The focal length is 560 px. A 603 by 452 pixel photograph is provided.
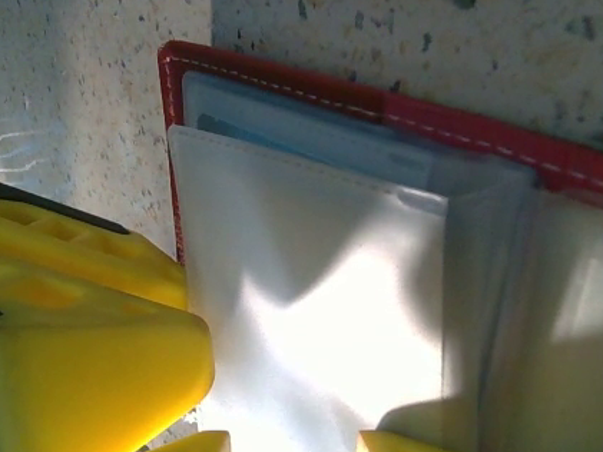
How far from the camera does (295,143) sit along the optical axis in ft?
0.282

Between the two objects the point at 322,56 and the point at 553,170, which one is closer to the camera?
the point at 553,170

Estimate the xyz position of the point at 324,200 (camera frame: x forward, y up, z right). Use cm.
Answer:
(8.0, 0.3, 0.3)

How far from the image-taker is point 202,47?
0.112 m

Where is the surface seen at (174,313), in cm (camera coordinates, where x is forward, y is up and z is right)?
(9.8, -1.6, -2.3)

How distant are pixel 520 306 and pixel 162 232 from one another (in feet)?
0.385

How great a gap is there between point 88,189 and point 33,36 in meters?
0.061

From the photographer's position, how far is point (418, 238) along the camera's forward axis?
69mm

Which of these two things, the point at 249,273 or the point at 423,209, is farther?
the point at 249,273

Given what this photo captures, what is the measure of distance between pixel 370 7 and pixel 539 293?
0.045 metres

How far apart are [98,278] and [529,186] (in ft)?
0.266

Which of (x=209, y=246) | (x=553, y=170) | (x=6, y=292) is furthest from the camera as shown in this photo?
(x=209, y=246)

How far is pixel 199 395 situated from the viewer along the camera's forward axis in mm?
103

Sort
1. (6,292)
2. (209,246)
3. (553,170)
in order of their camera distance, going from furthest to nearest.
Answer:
(209,246) → (6,292) → (553,170)

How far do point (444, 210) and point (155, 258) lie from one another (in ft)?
0.249

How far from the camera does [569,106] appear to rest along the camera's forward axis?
0.062 meters

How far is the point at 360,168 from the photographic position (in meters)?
0.077

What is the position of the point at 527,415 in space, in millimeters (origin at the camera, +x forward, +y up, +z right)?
(70, -24, 29)

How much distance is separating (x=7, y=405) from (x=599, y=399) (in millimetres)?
75

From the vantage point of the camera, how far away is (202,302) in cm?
11.6

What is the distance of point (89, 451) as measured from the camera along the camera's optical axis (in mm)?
85

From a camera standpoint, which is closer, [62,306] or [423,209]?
[423,209]

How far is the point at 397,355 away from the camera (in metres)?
0.079
